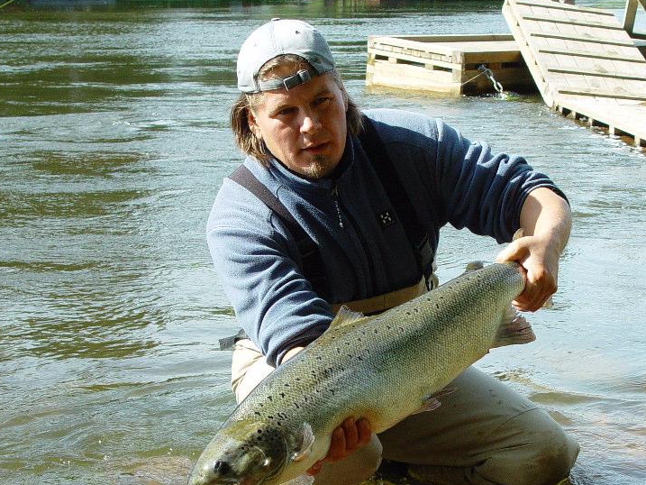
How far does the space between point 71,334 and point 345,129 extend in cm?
317

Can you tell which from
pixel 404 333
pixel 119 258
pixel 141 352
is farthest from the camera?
pixel 119 258

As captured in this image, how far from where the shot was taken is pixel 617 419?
181 inches

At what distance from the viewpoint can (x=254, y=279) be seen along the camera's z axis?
3452mm

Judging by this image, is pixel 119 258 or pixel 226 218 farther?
pixel 119 258

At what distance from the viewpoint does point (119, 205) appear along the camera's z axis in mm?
10103

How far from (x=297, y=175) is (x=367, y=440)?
1128 millimetres

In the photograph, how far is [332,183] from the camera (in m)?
3.74

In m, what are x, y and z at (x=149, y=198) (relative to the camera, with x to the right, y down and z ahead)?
(-1.83, -0.46, 10.36)

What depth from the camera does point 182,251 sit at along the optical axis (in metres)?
8.26

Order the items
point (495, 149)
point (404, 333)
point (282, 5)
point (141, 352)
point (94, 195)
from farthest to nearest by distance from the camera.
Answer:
point (282, 5), point (495, 149), point (94, 195), point (141, 352), point (404, 333)

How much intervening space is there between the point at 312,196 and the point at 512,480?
4.50ft

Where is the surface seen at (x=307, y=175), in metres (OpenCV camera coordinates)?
(-0.06, -0.26, 3.73)

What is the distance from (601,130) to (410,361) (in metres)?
11.8

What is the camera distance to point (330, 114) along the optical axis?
3.68 meters

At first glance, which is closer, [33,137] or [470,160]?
[470,160]

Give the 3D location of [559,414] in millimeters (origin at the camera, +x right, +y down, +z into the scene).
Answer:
(1157, 838, 4701)

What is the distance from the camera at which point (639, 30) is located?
3197 cm

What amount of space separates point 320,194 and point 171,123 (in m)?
12.1

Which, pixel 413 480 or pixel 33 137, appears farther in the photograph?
pixel 33 137

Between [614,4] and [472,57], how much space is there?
4664 centimetres

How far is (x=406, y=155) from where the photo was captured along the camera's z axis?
12.8 feet

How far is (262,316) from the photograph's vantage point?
3.40 m
